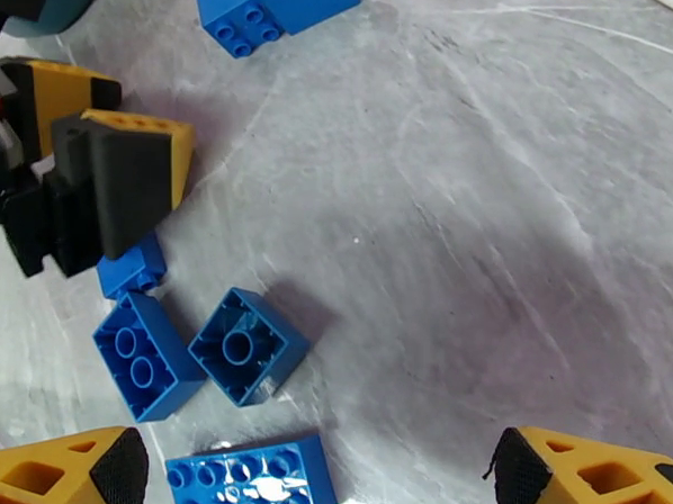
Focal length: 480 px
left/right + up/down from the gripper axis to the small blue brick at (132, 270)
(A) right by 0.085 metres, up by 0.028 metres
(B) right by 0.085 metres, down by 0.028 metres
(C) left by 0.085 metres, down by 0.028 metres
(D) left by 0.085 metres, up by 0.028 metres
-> (C) left by 0.085 metres, down by 0.028 metres
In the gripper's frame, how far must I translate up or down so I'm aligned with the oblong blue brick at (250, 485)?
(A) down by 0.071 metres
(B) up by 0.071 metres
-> (A) down by 0.071 metres
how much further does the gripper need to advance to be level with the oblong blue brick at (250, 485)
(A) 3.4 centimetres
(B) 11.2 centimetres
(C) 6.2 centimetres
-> (A) 3.4 centimetres
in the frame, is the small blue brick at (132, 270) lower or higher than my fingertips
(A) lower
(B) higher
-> (B) higher
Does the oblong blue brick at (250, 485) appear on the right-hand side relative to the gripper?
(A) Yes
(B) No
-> (B) No
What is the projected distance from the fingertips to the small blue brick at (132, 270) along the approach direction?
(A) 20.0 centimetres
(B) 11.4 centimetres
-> (B) 11.4 centimetres
